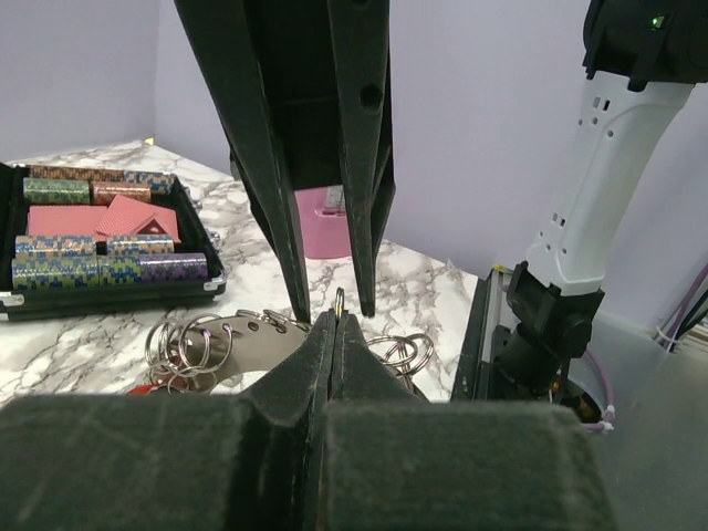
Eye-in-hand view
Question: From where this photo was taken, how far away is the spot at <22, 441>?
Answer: 1.2 in.

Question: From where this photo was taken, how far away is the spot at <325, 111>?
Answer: 7.2 in.

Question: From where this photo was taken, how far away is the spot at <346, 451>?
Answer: 1.2 in.

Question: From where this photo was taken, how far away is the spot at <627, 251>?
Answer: 26.9 in.

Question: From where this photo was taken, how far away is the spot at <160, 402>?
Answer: 1.3 in.

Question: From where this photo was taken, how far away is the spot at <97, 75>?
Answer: 28.6 in.

